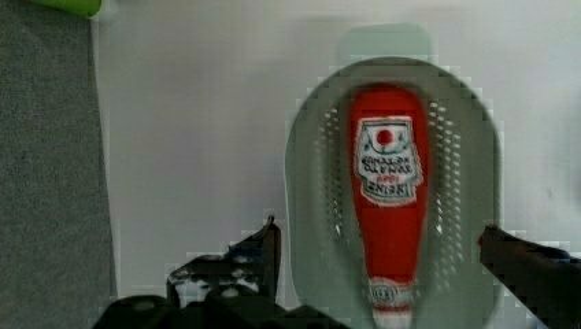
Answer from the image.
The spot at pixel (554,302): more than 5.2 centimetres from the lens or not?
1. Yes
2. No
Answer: 1.
